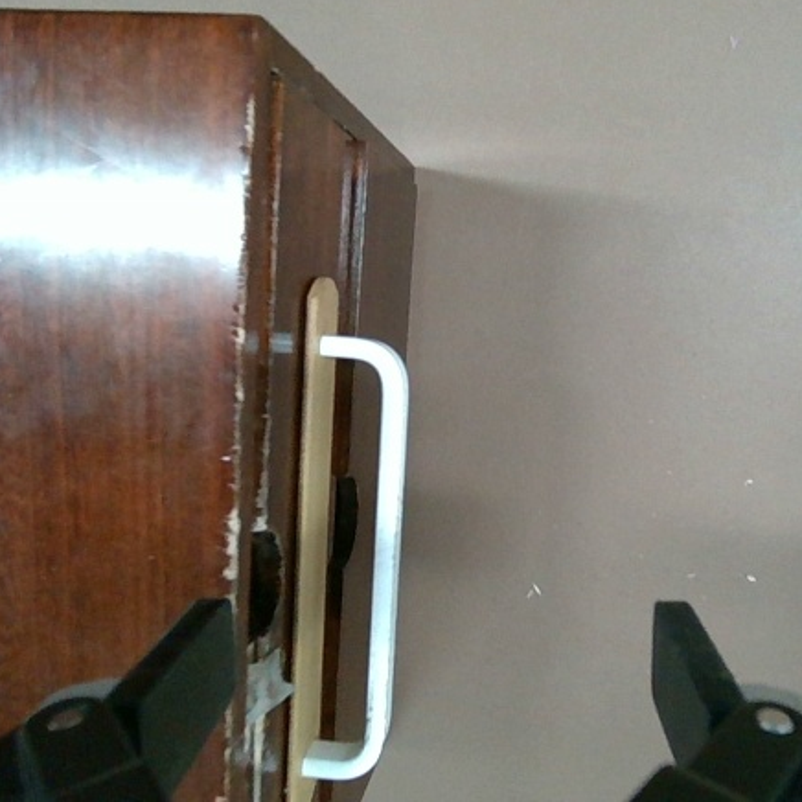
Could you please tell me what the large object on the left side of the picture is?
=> It appears to be a glossy, reddish-brown wooden piece of furniture, such as a cabinet, with worn edges.
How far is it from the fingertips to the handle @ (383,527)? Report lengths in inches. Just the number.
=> 3.9
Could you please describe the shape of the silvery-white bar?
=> It is a long bar bent at both ends, like a squared-off letter C facing left.
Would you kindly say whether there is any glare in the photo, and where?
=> Yes, there is a bright white glare on the glossy brown surface at the upper left.
